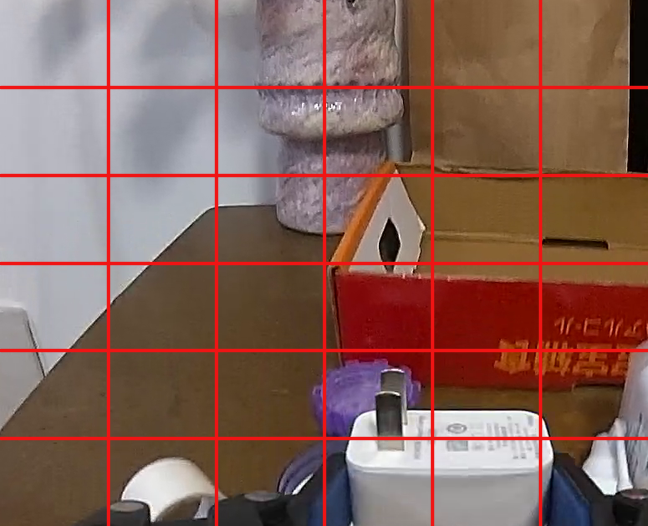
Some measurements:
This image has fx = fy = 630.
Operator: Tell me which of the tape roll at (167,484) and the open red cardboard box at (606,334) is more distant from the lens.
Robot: open red cardboard box
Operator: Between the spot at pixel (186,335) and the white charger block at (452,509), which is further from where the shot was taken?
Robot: spot at pixel (186,335)
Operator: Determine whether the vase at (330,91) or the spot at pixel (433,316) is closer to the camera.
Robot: spot at pixel (433,316)
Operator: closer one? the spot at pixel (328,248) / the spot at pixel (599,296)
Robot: spot at pixel (599,296)
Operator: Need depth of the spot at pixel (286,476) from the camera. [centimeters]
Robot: 27.6
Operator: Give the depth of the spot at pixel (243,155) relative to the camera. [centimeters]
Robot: 68.4
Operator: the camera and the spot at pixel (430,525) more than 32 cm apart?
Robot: No
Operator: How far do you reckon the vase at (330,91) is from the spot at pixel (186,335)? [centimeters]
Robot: 22.9
